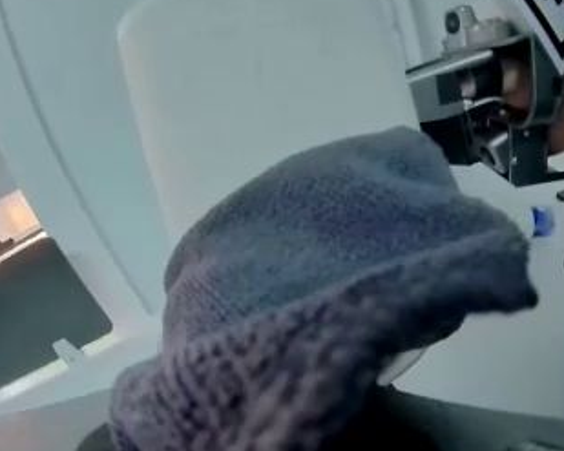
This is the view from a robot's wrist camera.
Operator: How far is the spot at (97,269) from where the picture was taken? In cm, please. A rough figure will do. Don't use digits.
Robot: Fifty-three centimetres.
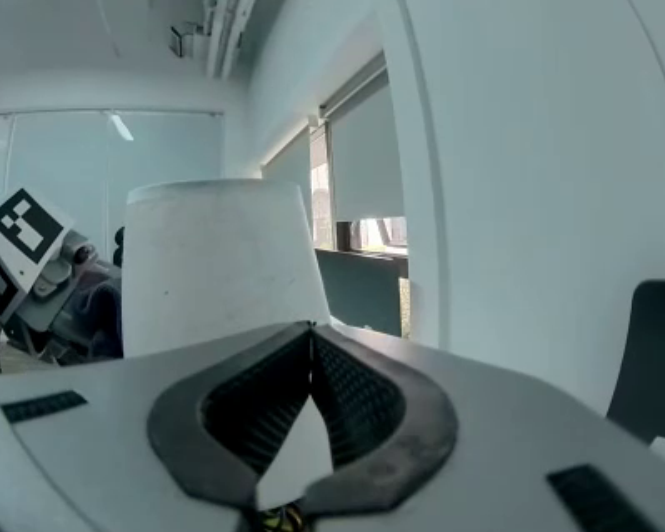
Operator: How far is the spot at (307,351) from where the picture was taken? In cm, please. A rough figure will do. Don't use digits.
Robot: Eleven centimetres.
